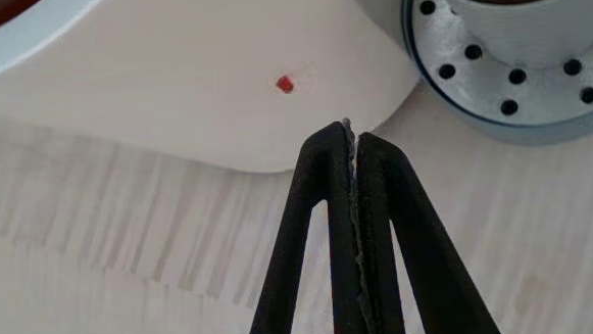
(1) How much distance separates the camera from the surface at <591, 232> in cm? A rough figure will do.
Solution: Approximately 33 centimeters.
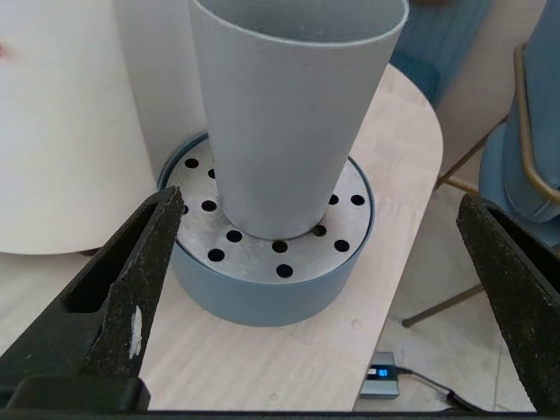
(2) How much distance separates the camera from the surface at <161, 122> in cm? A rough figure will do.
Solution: Approximately 20 centimeters.
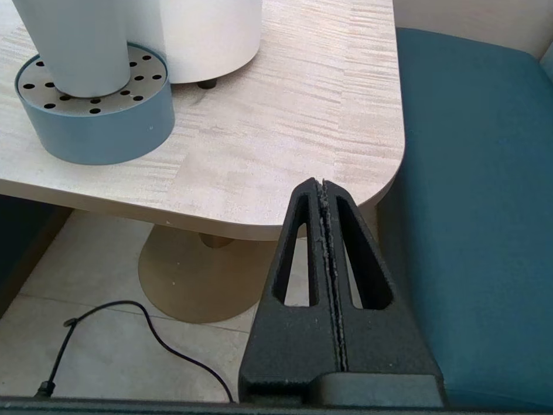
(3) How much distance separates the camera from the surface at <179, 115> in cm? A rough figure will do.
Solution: Approximately 36 centimeters.
